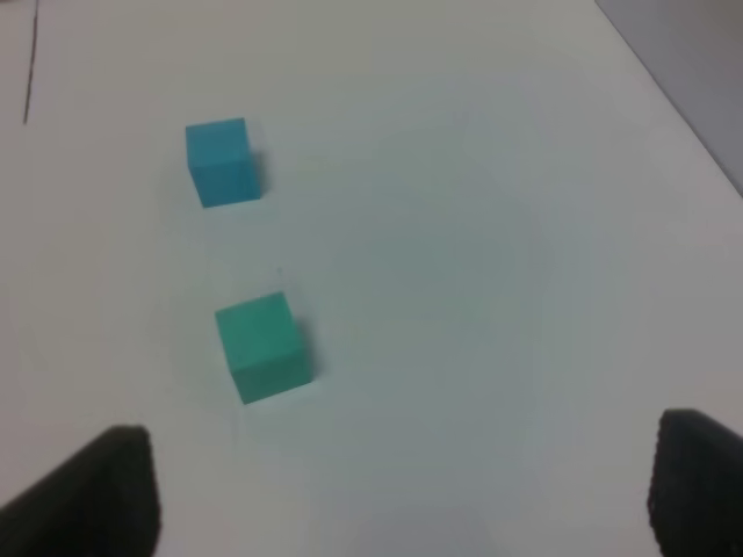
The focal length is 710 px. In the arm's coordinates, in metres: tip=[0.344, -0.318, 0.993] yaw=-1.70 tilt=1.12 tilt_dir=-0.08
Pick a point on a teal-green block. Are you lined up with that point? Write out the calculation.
Teal-green block: pixel (262, 348)
Going straight down, the gripper lands: below the picture
Gap right in the picture ≈ -0.063 m
Gap up in the picture ≈ 0.147 m
Picture right, in the arm's axes = (cos(yaw), sin(yaw)) = (cos(-1.70), sin(-1.70)) = (-0.129, -0.992)
Picture up, in the arm's axes = (-sin(yaw), cos(yaw)) = (0.992, -0.129)
Move = gap right × picture right + gap up × picture up = -0.063 × (-0.129, -0.992) + 0.147 × (0.992, -0.129) = (0.154, 0.044) m
Goal = tip + move = (0.344, -0.318) + (0.154, 0.044) = (0.498, -0.274) m
Length of the move = √(0.154² + 0.044²) = 0.160 m
Lined up (within 0.02 m)? 0.160 ≥ 0.02, so no
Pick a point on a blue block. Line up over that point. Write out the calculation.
Blue block: pixel (219, 161)
Going straight down, the gripper lands: below the picture
Gap right in the picture ≈ -0.100 m
Gap up in the picture ≈ 0.282 m
Picture right, in the arm's axes = (cos(yaw), sin(yaw)) = (cos(-1.70), sin(-1.70)) = (-0.129, -0.992)
Picture up, in the arm's axes = (-sin(yaw), cos(yaw)) = (0.992, -0.129)
Move = gap right × picture right + gap up × picture up = -0.100 × (-0.129, -0.992) + 0.282 × (0.992, -0.129) = (0.293, 0.063) m
Goal = tip + move = (0.344, -0.318) + (0.293, 0.063) = (0.637, -0.255) m
Length of the move = √(0.293² + 0.063²) = 0.300 m
Lined up already (within 0.02 m)? 0.300 ≥ 0.02, so no
